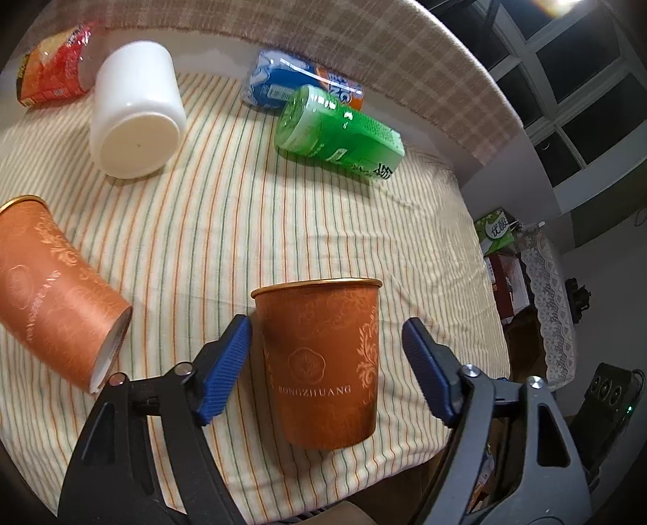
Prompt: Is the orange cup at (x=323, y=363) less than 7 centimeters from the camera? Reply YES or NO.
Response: NO

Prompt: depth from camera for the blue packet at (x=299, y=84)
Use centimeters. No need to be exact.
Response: About 20 centimeters from the camera.

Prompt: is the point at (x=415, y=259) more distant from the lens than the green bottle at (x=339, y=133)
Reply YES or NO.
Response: YES

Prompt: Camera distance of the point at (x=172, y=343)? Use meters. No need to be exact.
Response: Its depth is about 0.12 meters.

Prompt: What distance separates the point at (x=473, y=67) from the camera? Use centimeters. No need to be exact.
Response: The camera is 22 centimeters from the point at (x=473, y=67).

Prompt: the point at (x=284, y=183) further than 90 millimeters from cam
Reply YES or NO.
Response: YES

